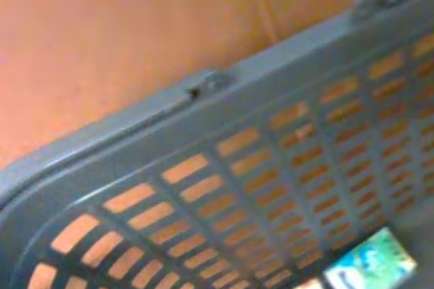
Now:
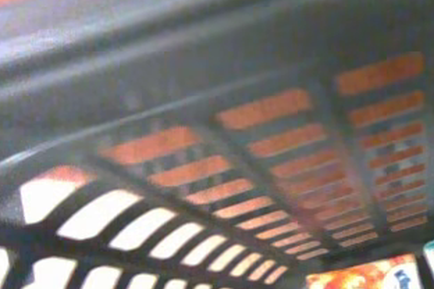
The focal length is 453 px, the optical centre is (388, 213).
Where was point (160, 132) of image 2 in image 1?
[133, 188]
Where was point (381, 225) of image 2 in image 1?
[290, 262]
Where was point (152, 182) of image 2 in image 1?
[130, 226]
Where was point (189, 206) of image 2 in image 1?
[151, 245]
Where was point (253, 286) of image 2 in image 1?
out of view
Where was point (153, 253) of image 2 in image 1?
[132, 284]
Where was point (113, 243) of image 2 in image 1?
[110, 272]
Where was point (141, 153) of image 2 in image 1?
[123, 203]
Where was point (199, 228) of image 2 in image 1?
[159, 266]
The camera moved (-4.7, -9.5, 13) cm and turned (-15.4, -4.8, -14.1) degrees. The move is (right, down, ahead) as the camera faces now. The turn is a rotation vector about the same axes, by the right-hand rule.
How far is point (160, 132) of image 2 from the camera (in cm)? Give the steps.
Match in image 1: (133, 188)
Lens distortion: small
Corrected for the turn = (133, 188) rotated by (15.4, 4.8, 14.1) degrees = (194, 6)
Parallax in y = 6 - 132 = -126 px
Pixels from centre = 6 - 213 = -207 px
Depth = (focal length * move down - pixels from centre * move ahead) / parallax = (453 * (-9.5) - (-207) * 13) / (-126) = (-4303.5 - (-2691)) / (-126) = -1612.5 / (-126) = 12.8 cm
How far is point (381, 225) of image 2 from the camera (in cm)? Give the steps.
Match in image 1: (290, 262)
Lens distortion: small
Corrected for the turn = (290, 262) rotated by (15.4, 4.8, 14.1) degrees = (334, 120)
Parallax in y = 120 - 225 = -105 px
Pixels from centre = 120 - 213 = -93 px
Depth = (focal length * move down - pixels from centre * move ahead) / parallax = (453 * (-9.5) - (-93) * 13) / (-105) = (-4303.5 - (-1209)) / (-105) = -3094.5 / (-105) = 29.5 cm
